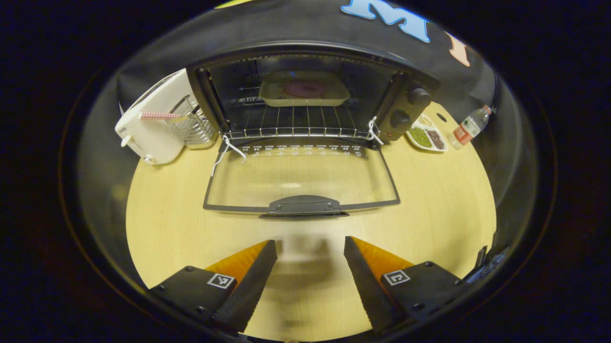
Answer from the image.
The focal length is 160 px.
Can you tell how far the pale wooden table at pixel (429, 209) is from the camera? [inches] 8.0 inches
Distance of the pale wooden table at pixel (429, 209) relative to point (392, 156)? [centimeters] 13.8 centimeters
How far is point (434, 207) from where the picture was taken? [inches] 8.0 inches
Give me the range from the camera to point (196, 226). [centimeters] 18.1 centimeters
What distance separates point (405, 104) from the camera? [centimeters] 16.4 centimeters
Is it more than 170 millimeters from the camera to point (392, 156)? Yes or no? Yes
